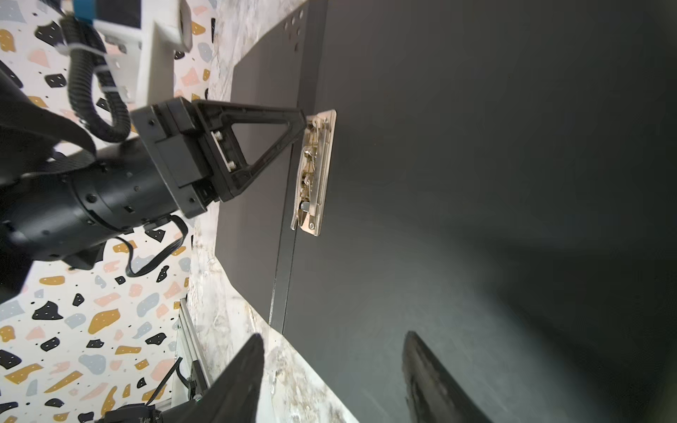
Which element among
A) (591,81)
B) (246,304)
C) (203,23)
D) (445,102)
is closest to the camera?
(591,81)

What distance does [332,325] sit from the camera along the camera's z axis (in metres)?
0.185

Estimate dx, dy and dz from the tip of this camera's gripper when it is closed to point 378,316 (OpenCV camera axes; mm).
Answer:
(30, 14, 58)

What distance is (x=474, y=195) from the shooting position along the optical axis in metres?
0.114

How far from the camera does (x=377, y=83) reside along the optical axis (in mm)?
163

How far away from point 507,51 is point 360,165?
9.5 cm

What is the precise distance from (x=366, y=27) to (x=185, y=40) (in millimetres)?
130

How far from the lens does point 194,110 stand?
0.151 metres

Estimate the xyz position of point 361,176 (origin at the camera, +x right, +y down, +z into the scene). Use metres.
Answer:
(0.020, -0.022, 0.170)

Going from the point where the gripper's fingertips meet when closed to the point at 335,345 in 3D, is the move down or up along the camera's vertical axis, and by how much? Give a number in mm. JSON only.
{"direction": "down", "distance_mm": 47}

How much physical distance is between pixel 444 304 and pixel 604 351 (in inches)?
2.15

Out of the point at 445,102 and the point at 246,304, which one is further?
the point at 246,304

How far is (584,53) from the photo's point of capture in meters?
0.089

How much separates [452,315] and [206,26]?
727mm

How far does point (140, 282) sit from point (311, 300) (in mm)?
594

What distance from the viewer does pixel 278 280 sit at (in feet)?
0.817

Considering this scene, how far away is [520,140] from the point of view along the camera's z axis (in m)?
0.102

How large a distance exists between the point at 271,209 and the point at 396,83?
0.584 feet

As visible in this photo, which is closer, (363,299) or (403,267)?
(403,267)

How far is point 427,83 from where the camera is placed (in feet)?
0.443

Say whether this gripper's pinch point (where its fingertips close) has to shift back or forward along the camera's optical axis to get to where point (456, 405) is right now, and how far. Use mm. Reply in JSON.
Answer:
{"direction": "back", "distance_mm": 34}

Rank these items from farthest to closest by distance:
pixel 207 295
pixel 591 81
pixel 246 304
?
pixel 207 295, pixel 246 304, pixel 591 81

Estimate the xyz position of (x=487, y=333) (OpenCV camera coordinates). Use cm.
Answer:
(7.0, 5.3, 10.8)

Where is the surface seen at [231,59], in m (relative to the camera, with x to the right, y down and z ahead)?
(-0.179, -0.248, 0.417)

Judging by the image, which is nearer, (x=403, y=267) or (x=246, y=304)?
(x=403, y=267)

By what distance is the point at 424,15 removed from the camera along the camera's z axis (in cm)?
13.9

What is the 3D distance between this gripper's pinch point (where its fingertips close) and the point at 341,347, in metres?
0.093
